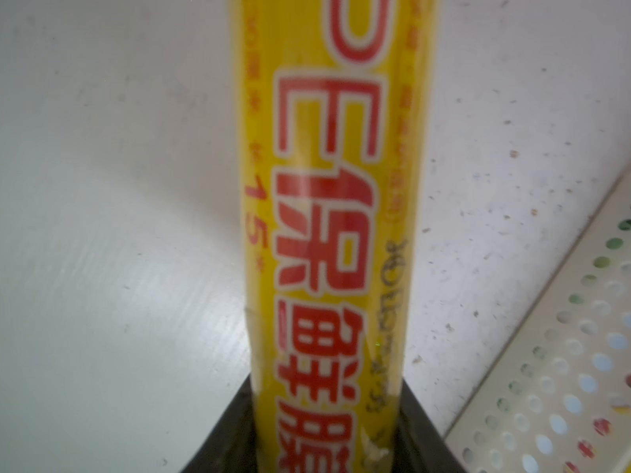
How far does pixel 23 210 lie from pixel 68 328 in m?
0.06

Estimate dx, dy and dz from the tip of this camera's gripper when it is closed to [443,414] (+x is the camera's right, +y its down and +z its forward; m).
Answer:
(0.099, 0.083, 0.112)

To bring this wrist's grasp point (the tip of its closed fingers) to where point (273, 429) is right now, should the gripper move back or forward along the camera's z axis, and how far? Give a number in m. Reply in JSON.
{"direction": "back", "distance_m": 0.033}

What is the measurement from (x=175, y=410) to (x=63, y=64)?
169 millimetres

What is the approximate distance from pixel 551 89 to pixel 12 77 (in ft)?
0.95

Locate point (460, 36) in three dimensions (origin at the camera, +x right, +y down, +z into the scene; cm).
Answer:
(8.5, -11.0, 15.0)

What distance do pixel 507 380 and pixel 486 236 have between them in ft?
0.34

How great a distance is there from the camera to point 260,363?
0.201 ft

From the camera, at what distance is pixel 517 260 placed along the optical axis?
19.2cm

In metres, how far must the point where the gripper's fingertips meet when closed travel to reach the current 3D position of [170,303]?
0.09

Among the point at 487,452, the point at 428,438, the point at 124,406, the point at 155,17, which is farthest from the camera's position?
the point at 487,452

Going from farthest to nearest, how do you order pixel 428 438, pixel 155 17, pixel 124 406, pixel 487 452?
pixel 487 452 → pixel 124 406 → pixel 155 17 → pixel 428 438

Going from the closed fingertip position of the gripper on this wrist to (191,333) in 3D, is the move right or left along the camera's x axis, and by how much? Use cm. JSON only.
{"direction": "left", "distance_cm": 7.2}

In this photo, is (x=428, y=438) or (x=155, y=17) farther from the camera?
(x=155, y=17)

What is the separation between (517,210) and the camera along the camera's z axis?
0.599ft

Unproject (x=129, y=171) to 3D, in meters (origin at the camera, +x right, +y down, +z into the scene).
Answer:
(-0.088, -0.029, 0.128)

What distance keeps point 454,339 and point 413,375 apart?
0.133 ft

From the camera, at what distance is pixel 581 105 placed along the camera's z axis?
0.17 metres

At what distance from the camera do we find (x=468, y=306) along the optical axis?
191 mm

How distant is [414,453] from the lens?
0.06m

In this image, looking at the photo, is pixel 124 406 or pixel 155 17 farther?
pixel 124 406

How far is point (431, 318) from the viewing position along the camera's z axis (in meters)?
0.19

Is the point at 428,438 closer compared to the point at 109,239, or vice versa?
the point at 428,438

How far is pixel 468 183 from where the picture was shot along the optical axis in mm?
171

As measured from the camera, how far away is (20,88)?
0.12 metres

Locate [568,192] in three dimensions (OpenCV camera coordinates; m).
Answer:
(0.188, -0.030, 0.188)

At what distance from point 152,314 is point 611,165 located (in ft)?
1.07
